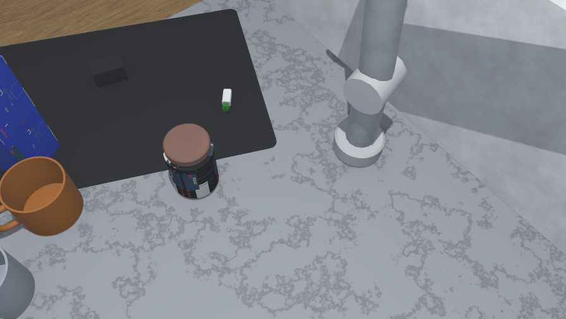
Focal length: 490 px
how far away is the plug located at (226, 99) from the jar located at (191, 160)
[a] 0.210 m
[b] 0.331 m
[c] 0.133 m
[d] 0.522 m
a
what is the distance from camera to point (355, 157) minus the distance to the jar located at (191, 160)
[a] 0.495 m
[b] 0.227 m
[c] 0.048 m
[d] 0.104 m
d
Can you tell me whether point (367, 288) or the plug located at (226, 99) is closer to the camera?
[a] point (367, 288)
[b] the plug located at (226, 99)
a
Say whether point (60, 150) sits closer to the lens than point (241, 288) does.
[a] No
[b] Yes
a
